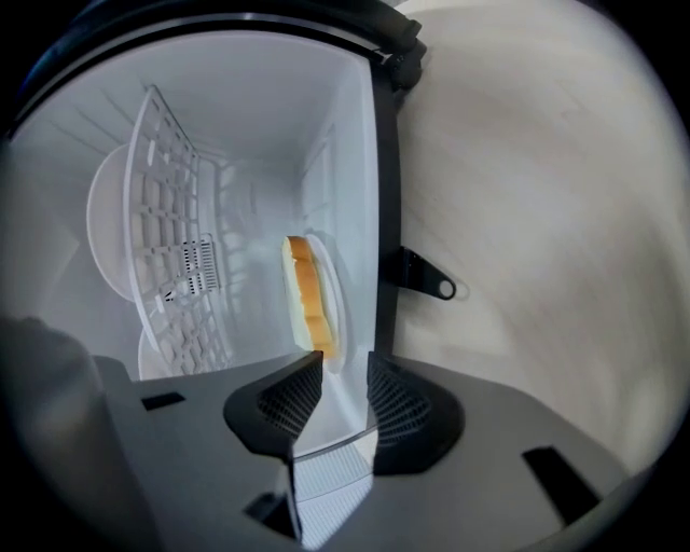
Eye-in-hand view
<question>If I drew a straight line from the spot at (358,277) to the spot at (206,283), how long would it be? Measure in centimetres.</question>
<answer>25.7 centimetres.</answer>
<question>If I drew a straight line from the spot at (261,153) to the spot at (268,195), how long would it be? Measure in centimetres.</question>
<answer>6.7 centimetres.</answer>
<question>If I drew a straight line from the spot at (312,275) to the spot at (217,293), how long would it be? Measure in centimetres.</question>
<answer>21.2 centimetres.</answer>
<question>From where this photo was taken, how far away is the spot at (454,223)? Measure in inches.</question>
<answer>3.9 inches.</answer>
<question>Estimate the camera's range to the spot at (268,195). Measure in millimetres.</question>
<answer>238 millimetres.</answer>
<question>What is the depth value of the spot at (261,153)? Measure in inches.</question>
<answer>7.8 inches.</answer>
